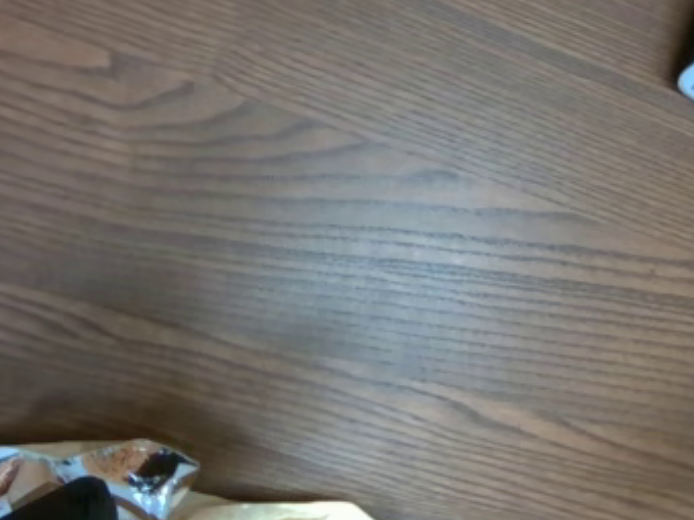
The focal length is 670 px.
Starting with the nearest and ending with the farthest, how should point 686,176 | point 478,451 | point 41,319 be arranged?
point 41,319 < point 478,451 < point 686,176

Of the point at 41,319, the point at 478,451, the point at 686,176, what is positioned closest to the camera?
the point at 41,319

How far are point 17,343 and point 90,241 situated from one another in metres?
0.059

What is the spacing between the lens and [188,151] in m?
0.360

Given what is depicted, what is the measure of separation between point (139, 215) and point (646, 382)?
30.5cm

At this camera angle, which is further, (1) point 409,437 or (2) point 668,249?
(2) point 668,249

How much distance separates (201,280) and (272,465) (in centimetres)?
10.4

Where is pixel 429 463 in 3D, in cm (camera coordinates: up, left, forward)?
(-11.5, -4.7, 36.7)

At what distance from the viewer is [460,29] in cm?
38.2

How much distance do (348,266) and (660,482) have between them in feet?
0.777

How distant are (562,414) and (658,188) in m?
0.154

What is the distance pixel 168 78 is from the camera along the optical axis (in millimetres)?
361

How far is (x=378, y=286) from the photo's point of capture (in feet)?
1.207

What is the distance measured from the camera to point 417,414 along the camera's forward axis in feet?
1.204

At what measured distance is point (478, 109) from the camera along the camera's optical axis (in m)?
0.380

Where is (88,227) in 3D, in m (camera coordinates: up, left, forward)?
(0.016, 0.124, 0.352)

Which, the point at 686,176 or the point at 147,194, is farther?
the point at 686,176

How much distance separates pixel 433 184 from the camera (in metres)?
0.375

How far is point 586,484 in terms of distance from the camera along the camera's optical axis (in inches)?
14.86

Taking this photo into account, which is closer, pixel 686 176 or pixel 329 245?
pixel 329 245

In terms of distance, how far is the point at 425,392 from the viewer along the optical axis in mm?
368

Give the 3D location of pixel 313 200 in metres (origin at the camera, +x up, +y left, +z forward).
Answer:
(0.032, 0.016, 0.366)

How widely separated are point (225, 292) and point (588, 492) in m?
0.241
